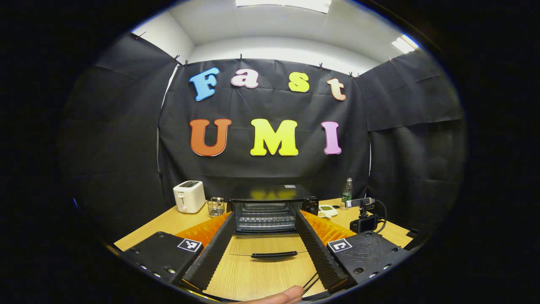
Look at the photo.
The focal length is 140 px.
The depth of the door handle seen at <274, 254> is 28.8 cm.
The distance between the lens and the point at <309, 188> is 93.7 cm.
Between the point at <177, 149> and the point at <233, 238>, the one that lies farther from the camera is the point at <177, 149>.
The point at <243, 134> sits 90.4 cm from the camera.
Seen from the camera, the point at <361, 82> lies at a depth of 94.7 cm.
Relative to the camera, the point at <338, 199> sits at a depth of 80.5 cm.
